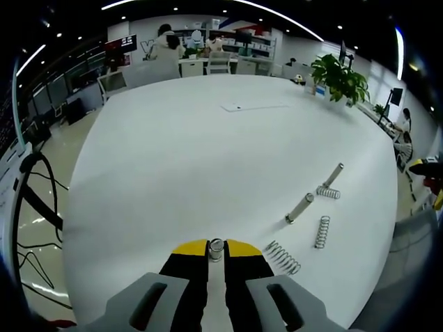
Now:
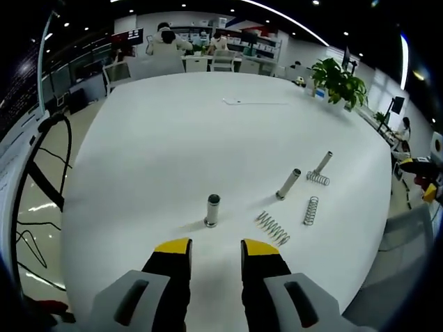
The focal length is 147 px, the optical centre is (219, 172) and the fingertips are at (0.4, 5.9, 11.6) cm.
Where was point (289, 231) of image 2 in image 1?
[299, 258]
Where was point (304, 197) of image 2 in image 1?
[315, 216]
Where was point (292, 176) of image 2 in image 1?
[304, 201]
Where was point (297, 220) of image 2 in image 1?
[308, 244]
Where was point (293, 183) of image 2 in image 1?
[305, 208]
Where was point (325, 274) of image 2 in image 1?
[334, 295]
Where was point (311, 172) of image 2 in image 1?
[321, 187]
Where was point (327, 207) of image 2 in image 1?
[337, 223]
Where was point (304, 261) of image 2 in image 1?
[315, 285]
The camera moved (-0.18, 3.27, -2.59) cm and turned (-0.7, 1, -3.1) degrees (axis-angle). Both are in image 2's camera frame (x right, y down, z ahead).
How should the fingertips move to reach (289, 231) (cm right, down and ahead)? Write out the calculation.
Match in image 1: (299, 258)
Lens distortion: too large to triangulate
Estimated depth ~ 17.5 cm
Right of the camera ~ 9.6 cm
Down from the camera ~ 8.1 cm
From the fingertips = (right, down, depth) - fingertips = (9.6, 8.1, 17.5) - (0.4, 5.9, 11.6) = (9.2, 2.2, 5.9) cm
If I closed now, would that point be between the fingertips? no
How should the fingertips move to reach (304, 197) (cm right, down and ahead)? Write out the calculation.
Match in image 1: (315, 216)
Lens distortion: too large to triangulate
Estimated depth ~ 21.6 cm
Right of the camera ~ 14.3 cm
Down from the camera ~ 4.2 cm
From the fingertips = (right, down, depth) - fingertips = (14.3, 4.2, 21.6) - (0.4, 5.9, 11.6) = (13.9, -1.7, 10.0) cm
If I closed now, would that point be between the fingertips? no
